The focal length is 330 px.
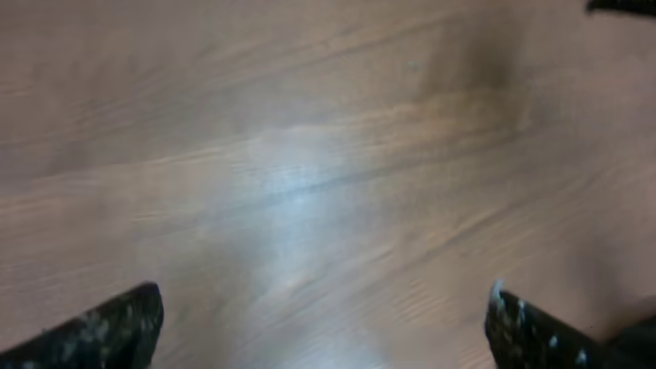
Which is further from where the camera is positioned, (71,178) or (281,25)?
(281,25)

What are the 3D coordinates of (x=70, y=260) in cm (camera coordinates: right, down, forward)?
(-24.9, 7.3, 31.7)

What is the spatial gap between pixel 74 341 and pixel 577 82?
2.166ft

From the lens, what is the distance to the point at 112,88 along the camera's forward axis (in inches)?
14.10

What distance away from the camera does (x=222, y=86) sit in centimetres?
38.7

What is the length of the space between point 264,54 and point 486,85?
0.312 m

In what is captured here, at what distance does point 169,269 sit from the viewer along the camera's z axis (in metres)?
0.336

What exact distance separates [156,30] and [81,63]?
0.087 meters

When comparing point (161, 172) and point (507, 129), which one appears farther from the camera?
point (507, 129)

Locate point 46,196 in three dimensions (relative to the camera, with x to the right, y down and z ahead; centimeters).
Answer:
(-27.7, 1.1, 32.3)

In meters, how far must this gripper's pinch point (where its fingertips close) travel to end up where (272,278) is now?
0.276

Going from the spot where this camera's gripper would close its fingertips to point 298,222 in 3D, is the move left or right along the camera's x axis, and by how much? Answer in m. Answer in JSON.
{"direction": "left", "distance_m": 0.033}

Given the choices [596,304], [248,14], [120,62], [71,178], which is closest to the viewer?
[71,178]

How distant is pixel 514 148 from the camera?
46.4cm

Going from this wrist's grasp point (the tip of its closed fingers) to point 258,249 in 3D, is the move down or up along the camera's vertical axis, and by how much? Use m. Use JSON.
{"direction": "down", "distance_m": 0.036}

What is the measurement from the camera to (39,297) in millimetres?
306

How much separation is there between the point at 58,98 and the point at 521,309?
1.439 feet

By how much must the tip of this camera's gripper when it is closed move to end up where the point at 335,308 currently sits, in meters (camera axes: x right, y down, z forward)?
(0.008, 0.101, 0.270)

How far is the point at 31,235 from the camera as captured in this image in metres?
0.314

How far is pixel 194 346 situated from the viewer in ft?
1.070

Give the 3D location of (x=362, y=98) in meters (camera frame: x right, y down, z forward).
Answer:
(0.043, -0.110, 0.425)

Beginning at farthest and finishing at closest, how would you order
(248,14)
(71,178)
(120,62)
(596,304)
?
(596,304), (248,14), (120,62), (71,178)

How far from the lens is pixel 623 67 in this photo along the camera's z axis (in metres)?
0.548

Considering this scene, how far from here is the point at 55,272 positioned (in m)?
0.313

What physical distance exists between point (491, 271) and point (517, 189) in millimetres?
120

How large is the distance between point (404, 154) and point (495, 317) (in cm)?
34.4

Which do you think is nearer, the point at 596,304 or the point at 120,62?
the point at 120,62
